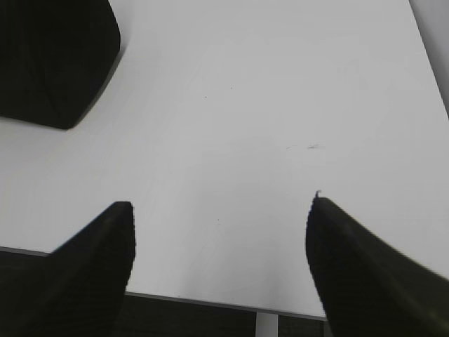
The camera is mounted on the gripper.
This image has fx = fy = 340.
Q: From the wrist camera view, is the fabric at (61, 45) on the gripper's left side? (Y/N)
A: Y.
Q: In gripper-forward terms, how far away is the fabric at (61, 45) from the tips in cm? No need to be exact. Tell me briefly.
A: The fabric at (61, 45): 23 cm.
